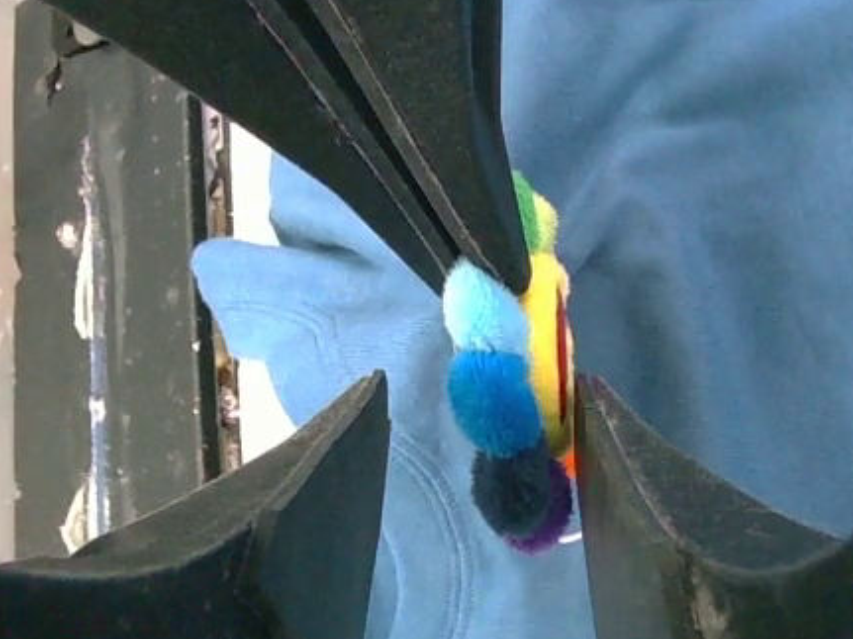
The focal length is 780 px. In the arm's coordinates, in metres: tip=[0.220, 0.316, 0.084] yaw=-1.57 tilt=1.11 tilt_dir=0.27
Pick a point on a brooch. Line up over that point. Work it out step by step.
Brooch: pixel (499, 400)
Spot straight below the gripper: (611, 403)
Gap right in the image ~ 0.019 m, after correcting for the viewing angle (in raw pixels, the point is left of the landing spot)
Gap up in the image ~ -0.002 m
Image right, in the arm's axes = (cos(yaw), sin(yaw)) = (cos(-1.57), sin(-1.57)) = (0.001, -1.000)
Image up, in the arm's axes = (-sin(yaw), cos(yaw)) = (1.000, 0.001)
Move = gap right * image right + gap up * image up = 0.019 * (0.001, -1.000) + (-0.002) * (1.000, 0.001) = (-0.002, -0.019) m
New position = tip + move = (0.220, 0.316) + (-0.002, -0.019) = (0.218, 0.297) m
Length of the move = sqrt((-0.002)**2 + (-0.019)**2) = 0.019 m
Lined up before moving (within 0.02 m)? 0.019 < 0.02, so yes
